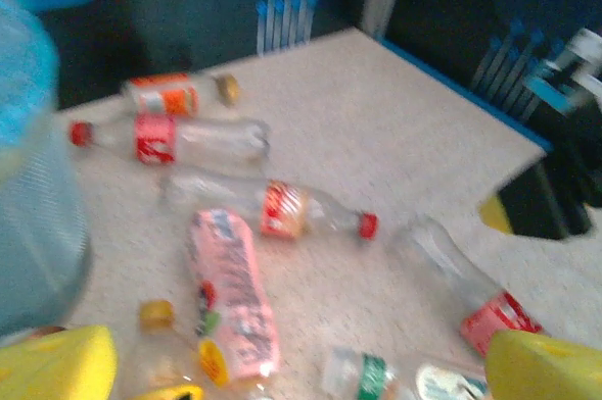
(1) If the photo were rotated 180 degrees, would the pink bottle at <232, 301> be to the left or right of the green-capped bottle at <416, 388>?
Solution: Right
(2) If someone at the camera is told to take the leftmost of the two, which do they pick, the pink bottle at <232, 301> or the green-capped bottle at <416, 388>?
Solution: The pink bottle
